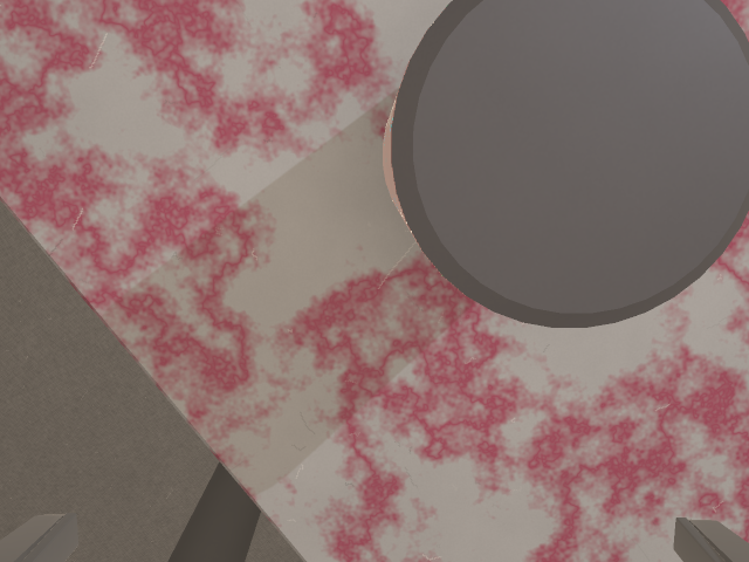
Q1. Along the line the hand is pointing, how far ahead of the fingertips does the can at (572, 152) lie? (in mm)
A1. 25

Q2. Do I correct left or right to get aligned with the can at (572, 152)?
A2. right

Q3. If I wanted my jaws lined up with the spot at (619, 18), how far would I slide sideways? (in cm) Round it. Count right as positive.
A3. +4

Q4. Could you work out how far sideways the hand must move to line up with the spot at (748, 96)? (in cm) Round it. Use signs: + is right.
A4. +7

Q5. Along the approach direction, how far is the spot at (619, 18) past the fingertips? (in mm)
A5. 25

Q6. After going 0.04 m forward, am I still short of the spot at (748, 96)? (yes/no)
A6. No.

